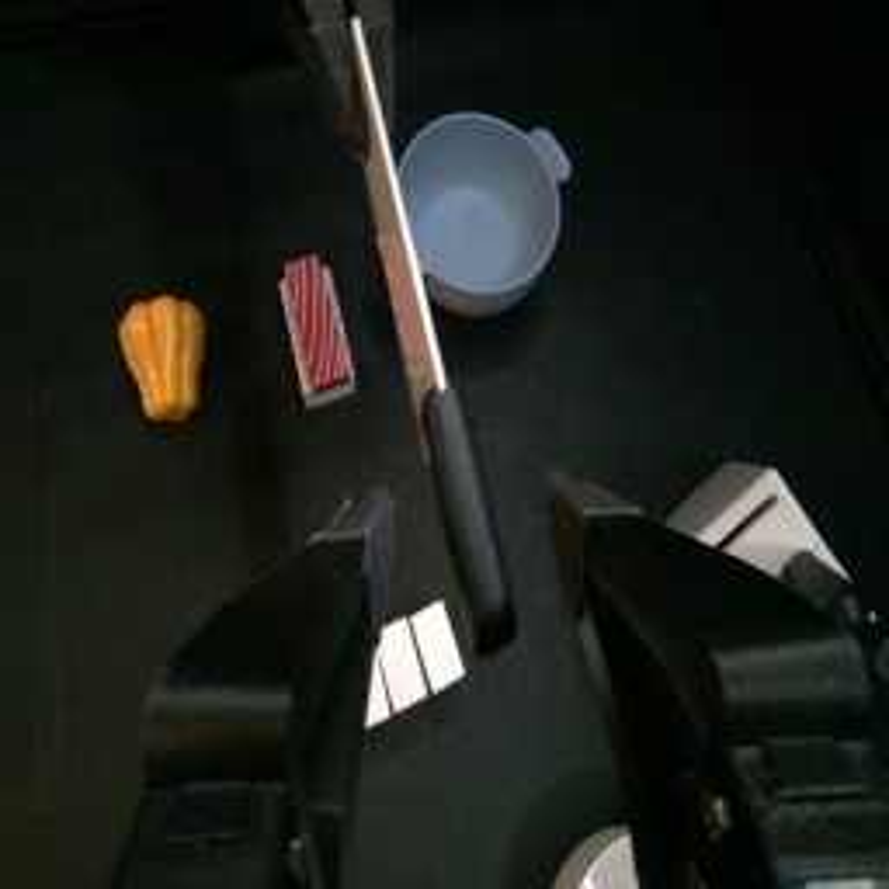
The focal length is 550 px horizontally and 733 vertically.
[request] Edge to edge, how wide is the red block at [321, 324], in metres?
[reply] 0.044 m
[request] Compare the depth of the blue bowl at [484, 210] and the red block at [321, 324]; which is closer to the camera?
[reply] the red block
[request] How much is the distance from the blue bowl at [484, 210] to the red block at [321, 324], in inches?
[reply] 7.2 in
